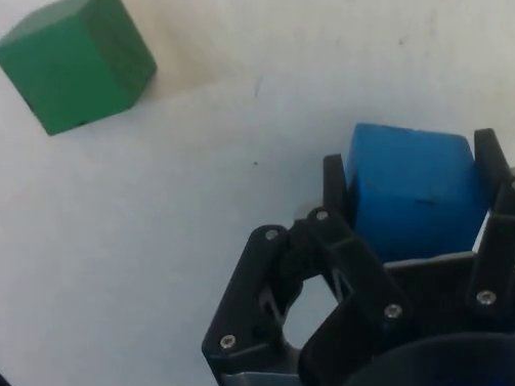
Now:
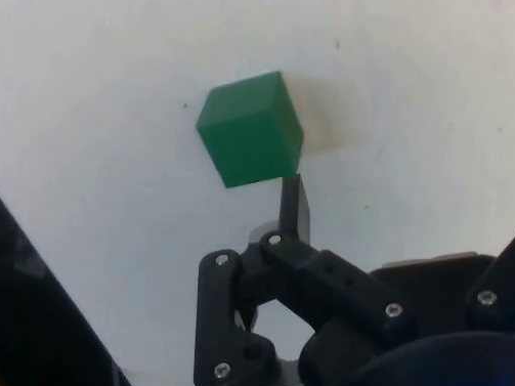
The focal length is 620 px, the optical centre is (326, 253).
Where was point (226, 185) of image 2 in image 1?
[48, 132]
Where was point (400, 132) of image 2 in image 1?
[277, 59]
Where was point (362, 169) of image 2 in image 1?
[240, 113]
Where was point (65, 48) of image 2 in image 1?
out of view
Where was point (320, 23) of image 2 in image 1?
out of view
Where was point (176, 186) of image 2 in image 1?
[19, 149]
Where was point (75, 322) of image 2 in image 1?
out of view
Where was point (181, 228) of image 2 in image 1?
[37, 204]
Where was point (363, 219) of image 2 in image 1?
[254, 180]
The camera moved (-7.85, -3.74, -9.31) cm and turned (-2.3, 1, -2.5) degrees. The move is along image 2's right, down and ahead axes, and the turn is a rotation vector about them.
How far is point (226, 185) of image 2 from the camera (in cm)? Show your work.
In image 1: (48, 132)
Lens distortion: small
Corrected for the turn = (48, 132) rotated by (2.3, -1, 2.5) degrees = (38, 92)
Shift in x = 38 - 226 = -188 px
Pixels from centre = 38 - 326 = -288 px
Depth = (focal length * move right - pixels from centre * move ahead) / shift = (620 * (-7.85) - (-288) * (-9.31)) / (-188) = (-4867 - 2681.28) / (-188) = -7548.28 / (-188) = 40.2 cm
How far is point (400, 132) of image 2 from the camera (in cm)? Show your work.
In image 1: (277, 59)
Lens distortion: small
Corrected for the turn = (277, 59) rotated by (2.3, -1, 2.5) degrees = (275, 29)
Shift in x = 275 - 400 = -125 px
Pixels from centre = 275 - 326 = -51 px
Depth = (focal length * move right - pixels from centre * move ahead) / shift = (620 * (-7.85) - (-51) * (-9.31)) / (-125) = (-4867 - 474.81) / (-125) = -5341.81 / (-125) = 42.7 cm
